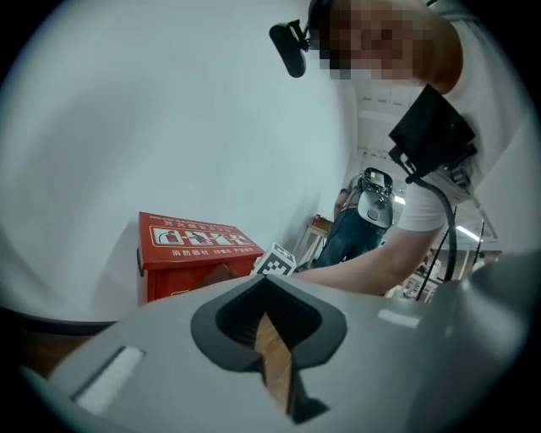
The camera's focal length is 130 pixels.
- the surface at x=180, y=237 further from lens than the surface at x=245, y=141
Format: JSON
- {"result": false}
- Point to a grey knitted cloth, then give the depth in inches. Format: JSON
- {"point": null, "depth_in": null}
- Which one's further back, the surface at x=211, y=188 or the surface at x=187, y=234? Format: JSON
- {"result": "surface at x=211, y=188"}
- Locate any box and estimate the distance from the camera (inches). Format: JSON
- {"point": [190, 252], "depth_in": 8.4}
